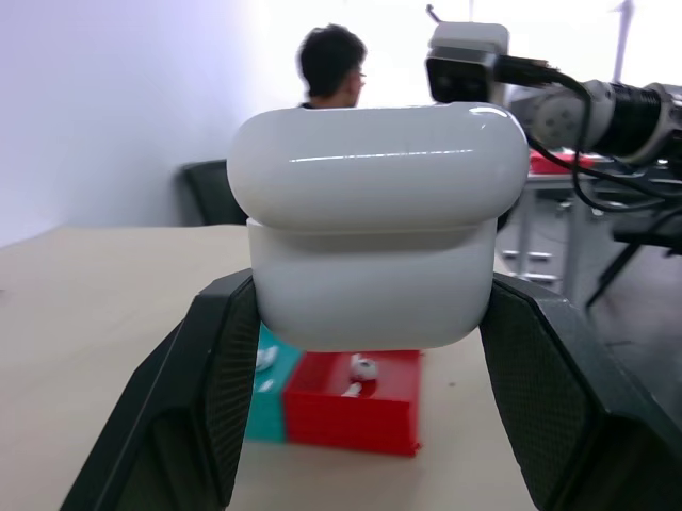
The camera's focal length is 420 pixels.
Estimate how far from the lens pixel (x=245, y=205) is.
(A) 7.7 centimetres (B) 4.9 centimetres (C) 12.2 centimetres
A
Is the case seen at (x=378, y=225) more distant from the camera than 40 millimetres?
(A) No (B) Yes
B
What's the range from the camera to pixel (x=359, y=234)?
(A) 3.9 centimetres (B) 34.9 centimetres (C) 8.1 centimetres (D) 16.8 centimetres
C
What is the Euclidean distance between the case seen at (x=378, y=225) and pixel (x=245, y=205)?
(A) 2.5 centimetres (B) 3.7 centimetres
A
